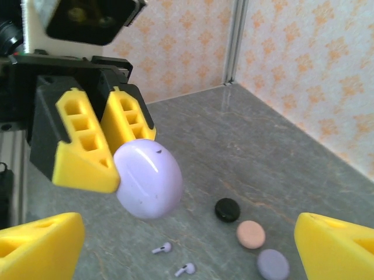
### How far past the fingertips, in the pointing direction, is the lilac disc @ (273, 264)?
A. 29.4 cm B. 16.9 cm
B.

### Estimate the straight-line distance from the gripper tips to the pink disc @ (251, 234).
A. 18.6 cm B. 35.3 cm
B.

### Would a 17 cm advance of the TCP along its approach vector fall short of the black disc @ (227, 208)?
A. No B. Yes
B.

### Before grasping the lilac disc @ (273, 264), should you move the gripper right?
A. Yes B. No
A.

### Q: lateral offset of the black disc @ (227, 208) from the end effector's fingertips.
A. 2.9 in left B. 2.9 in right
B.

